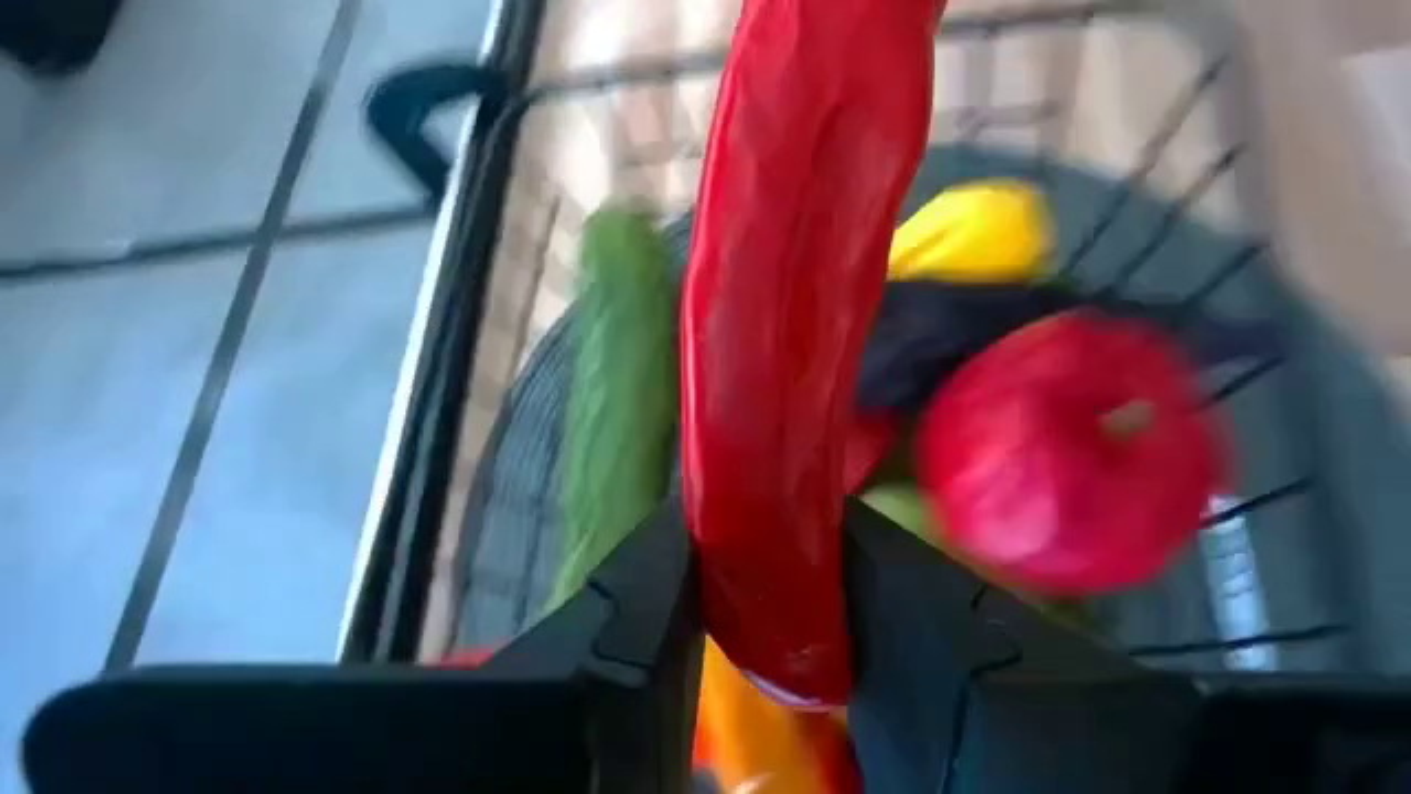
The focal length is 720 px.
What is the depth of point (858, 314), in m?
0.086
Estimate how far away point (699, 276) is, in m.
0.085
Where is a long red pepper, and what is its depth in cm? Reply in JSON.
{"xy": [816, 151], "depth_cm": 8.0}
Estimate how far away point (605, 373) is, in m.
0.247
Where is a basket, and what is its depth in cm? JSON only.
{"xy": [1134, 153], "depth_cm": 31.7}
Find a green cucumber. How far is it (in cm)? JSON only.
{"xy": [625, 404], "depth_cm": 24.4}
